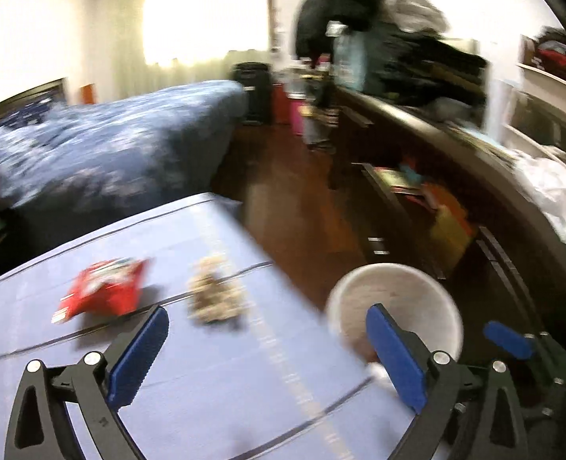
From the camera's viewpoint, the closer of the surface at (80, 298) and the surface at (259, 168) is the surface at (80, 298).
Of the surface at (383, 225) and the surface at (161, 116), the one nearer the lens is the surface at (161, 116).
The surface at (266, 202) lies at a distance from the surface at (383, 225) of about 73.5 cm.
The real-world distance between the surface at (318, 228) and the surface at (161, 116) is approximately 85.9 cm.
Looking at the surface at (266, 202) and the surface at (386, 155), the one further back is the surface at (266, 202).
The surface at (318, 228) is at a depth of 118.2 cm.
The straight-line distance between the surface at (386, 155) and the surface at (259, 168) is 102.2 cm.
